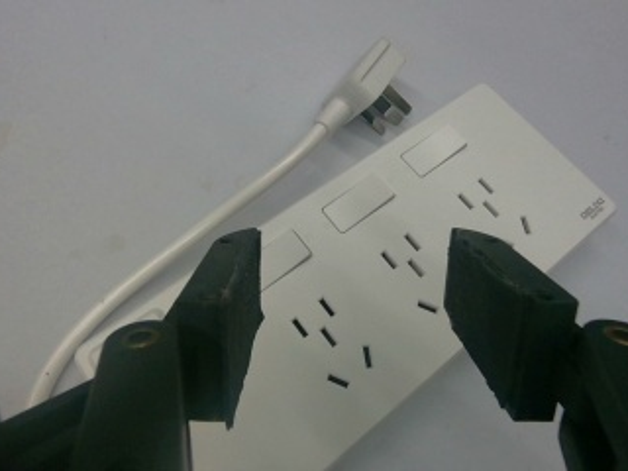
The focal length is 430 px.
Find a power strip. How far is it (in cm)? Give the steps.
Position in the image: (354, 340)
Endpoints: (291, 209), (435, 370)
Size in pixels = √((435 − 291)² + (370 − 209)²) = 216 px
True size ≈ 8.3 cm
Distance from the camera = focal length × true size ÷ size in pixels = 430 × 8.3 ÷ 216 = 16.5 cm
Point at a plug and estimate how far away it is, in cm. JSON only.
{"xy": [366, 97], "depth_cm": 19.2}
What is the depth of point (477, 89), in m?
0.204
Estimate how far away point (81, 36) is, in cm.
23.5
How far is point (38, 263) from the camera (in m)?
0.186
